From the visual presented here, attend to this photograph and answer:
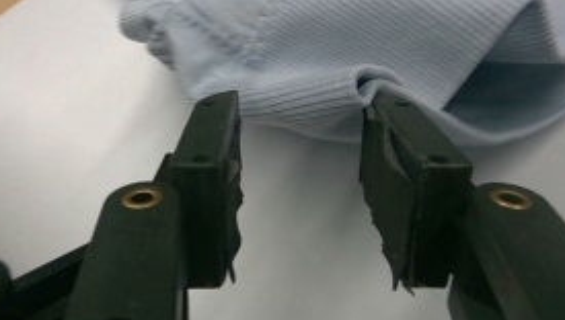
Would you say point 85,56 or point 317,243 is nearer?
point 317,243

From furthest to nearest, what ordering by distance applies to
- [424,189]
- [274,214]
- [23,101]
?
[23,101] → [274,214] → [424,189]

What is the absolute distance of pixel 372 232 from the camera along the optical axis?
17.3cm

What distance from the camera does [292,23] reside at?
16.2cm

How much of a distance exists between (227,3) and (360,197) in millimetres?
95

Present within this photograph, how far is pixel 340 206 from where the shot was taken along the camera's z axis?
0.183 meters

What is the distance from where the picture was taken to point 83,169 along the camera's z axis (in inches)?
9.07

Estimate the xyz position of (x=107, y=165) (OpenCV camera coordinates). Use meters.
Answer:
(-0.090, 0.003, 0.227)

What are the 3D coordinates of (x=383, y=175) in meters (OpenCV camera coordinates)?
(0.021, 0.003, 0.094)

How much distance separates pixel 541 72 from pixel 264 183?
0.407ft

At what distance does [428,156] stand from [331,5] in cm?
9.5

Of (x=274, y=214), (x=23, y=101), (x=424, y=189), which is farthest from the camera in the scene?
(x=23, y=101)

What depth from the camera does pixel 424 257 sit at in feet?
0.276

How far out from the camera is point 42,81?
28.9 cm

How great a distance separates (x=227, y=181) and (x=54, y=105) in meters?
0.229

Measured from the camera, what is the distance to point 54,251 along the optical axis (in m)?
0.202

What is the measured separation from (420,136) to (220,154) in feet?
0.128

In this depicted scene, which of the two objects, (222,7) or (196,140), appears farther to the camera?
(222,7)

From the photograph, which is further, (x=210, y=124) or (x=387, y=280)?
(x=387, y=280)

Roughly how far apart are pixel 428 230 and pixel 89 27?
30.9 cm

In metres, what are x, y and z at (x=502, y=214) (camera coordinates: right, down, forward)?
(0.035, 0.009, 0.072)

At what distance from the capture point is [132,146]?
0.759ft

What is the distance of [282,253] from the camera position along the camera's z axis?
0.176m
